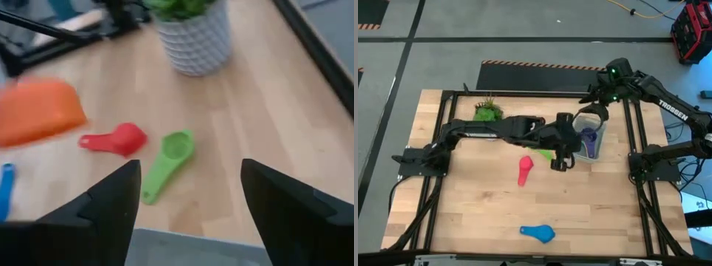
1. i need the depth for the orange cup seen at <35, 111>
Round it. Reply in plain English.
Around 7 inches.
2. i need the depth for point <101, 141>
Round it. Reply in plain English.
Around 18 inches.
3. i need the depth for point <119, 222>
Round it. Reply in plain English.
Around 3 inches.
